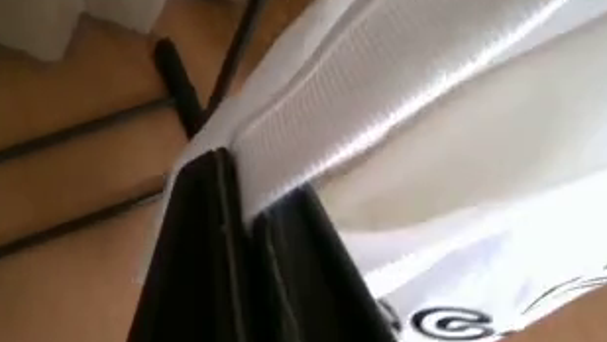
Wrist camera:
[request] Camera distance of the point at <50, 40>, in centimeters? Answer in JSON.
[reply] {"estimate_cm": 104.6}
[request] Out of the point at <124, 38> and the point at <0, 150>, which one is the farther away? Answer in JSON.
[reply] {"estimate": "point at <124, 38>"}
[request] What distance is the point at <101, 4> from the camera at, in centimeters? Answer in JSON.
[reply] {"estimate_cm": 112.3}
[request] Estimate how far from the lens the point at <150, 152> is. (in centimeters) Answer in JSON.
[reply] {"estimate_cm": 113.8}
